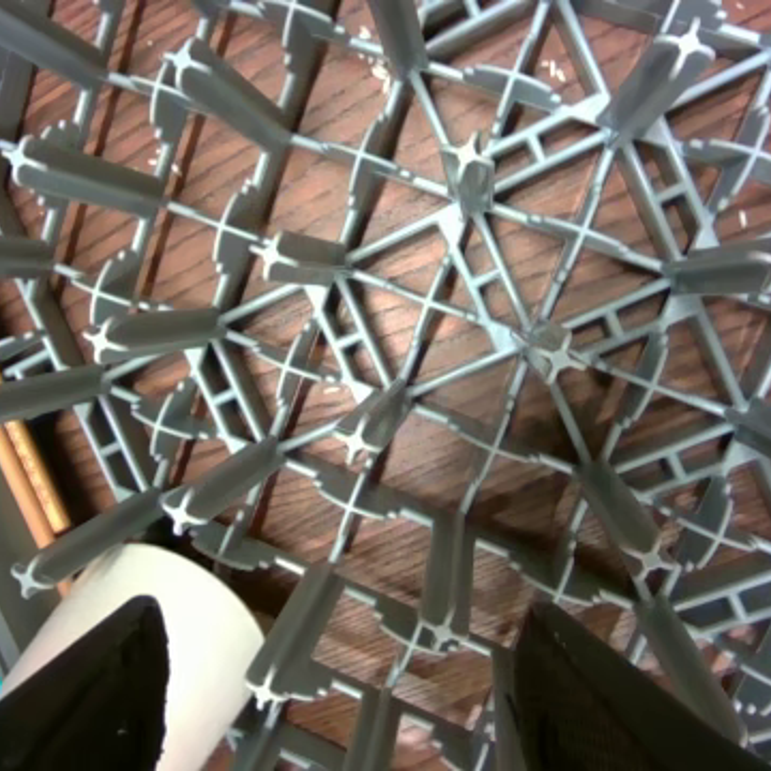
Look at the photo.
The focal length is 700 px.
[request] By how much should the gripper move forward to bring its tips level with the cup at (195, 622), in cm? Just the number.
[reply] 9.8
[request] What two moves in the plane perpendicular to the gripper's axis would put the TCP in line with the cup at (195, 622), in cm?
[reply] left 4.6 / down 9.1
